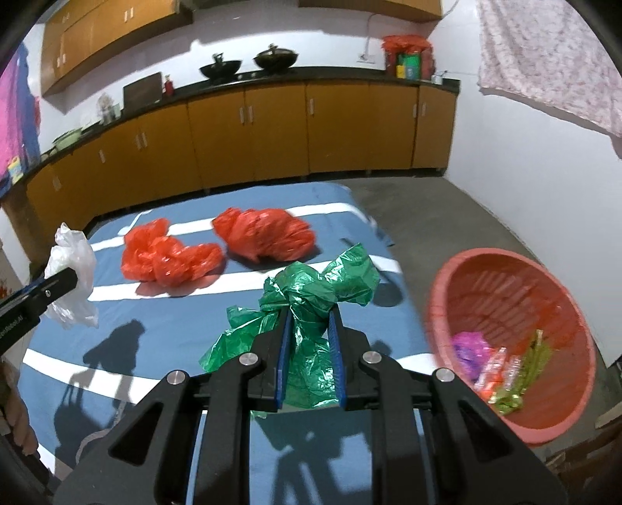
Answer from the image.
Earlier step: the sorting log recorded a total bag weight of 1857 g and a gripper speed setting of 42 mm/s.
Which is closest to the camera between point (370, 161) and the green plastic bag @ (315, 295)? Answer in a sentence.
The nearer one is the green plastic bag @ (315, 295).
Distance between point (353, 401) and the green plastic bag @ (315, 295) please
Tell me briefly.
Around 0.2 ft, point to point.
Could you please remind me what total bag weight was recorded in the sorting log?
The sorting log recorded a total bag weight of 1857 g.
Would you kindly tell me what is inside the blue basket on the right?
The basket on the right is actually reddish-orange rather than blue, and it holds some colourful plastic items, including purple and green ones.
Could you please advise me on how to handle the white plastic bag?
Please grip it gently by a gathered part and lift it slowly, as thin plastic can tear or slip.
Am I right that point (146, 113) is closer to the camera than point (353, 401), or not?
No
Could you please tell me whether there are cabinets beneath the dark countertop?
Yes, there are brown cabinets beneath the dark countertop.
